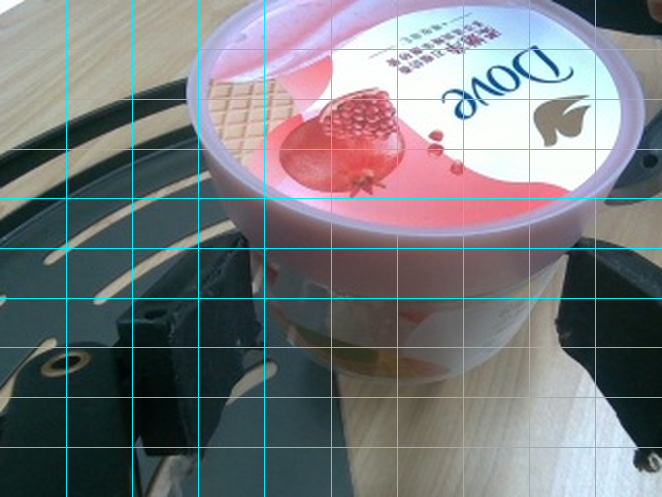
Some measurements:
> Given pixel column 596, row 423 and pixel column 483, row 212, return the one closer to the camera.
Pixel column 483, row 212
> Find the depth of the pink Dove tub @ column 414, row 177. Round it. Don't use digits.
Seven centimetres
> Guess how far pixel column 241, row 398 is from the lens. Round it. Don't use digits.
Eighteen centimetres
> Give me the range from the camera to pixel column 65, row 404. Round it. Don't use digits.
Six centimetres
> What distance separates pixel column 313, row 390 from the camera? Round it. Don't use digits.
Eighteen centimetres
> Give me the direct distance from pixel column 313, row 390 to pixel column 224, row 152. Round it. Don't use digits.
Twelve centimetres
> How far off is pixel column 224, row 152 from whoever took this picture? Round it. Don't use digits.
Eight centimetres
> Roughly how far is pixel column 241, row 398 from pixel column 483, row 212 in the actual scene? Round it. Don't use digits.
Fourteen centimetres
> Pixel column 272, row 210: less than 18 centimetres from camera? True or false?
True
